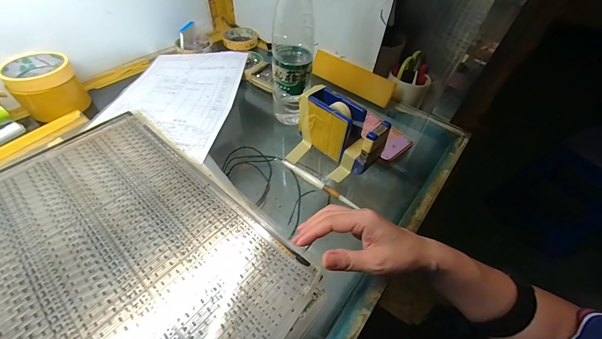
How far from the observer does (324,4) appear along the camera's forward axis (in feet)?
1.651

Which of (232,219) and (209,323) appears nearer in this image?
(209,323)

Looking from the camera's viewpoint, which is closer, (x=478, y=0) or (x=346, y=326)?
(x=346, y=326)

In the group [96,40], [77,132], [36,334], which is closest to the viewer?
[36,334]

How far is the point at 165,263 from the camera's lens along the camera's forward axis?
0.289 m

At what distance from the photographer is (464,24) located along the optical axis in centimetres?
46.0

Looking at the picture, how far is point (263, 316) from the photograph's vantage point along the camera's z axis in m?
0.246

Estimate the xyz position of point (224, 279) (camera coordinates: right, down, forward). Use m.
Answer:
(-0.083, 0.119, 0.281)

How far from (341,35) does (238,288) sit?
48.5 centimetres

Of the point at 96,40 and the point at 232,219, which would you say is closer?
the point at 232,219

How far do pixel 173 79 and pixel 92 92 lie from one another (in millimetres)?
150

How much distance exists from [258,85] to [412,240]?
423 mm

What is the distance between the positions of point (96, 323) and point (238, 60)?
49.0 centimetres

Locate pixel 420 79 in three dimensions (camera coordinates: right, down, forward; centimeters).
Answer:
(25.2, -18.9, 54.7)

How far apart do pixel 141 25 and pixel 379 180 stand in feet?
2.082

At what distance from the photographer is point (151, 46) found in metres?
0.587

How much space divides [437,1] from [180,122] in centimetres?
51.6

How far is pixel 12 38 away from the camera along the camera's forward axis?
42.3cm

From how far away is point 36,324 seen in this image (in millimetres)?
247

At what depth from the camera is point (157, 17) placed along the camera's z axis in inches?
22.49

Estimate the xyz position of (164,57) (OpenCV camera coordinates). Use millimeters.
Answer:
(-312, -254, 590)

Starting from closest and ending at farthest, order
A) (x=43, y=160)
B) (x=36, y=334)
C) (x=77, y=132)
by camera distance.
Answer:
(x=36, y=334) → (x=43, y=160) → (x=77, y=132)

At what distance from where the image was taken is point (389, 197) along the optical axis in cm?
59.9
